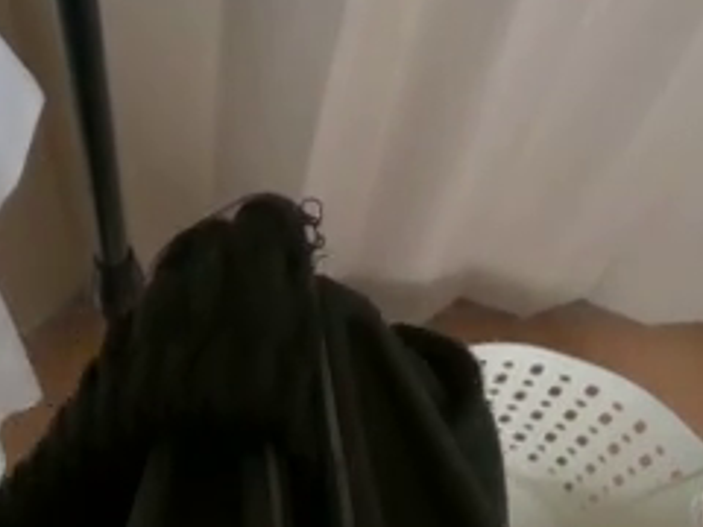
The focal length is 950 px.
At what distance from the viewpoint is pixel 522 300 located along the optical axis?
1536 millimetres

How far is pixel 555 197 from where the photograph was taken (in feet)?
4.184

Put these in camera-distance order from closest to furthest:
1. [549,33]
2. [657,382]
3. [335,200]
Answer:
[549,33]
[335,200]
[657,382]

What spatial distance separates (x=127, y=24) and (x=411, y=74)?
0.310m

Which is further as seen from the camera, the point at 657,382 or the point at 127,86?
the point at 657,382

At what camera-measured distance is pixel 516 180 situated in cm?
123.0

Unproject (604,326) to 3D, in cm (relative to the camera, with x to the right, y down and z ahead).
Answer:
(40.4, 10.5, 162.1)

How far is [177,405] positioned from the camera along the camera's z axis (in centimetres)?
10.3

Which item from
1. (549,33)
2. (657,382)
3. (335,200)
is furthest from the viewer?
(657,382)

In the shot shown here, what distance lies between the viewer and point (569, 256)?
1.420m

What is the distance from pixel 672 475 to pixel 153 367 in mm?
1176

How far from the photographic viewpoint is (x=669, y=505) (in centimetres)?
118.8

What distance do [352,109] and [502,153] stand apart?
0.659ft

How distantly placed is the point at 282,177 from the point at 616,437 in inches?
20.79

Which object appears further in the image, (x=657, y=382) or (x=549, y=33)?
(x=657, y=382)

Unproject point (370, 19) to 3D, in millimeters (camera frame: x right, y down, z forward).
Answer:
(16, -232, 955)

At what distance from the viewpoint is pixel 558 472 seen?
135.5cm

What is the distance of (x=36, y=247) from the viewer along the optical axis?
4.184ft

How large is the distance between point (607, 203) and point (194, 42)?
0.581 meters

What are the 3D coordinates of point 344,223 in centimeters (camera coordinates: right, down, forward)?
(-1.1, -5.0, 128.4)

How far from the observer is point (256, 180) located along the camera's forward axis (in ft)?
3.896

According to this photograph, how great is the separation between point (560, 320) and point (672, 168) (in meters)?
0.439
